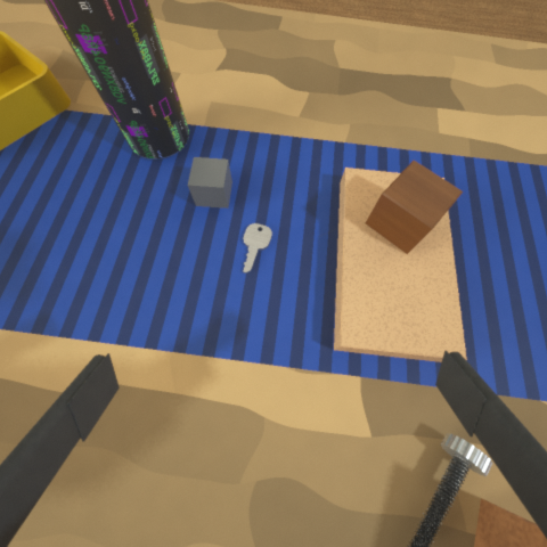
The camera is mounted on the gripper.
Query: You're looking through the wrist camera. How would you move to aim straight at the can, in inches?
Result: 3.6 to the left, then 4.4 up
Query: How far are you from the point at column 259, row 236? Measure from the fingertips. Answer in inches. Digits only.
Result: 5.5
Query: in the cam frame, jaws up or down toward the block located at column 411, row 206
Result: up
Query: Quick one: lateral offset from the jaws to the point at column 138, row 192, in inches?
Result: 4.5 to the left
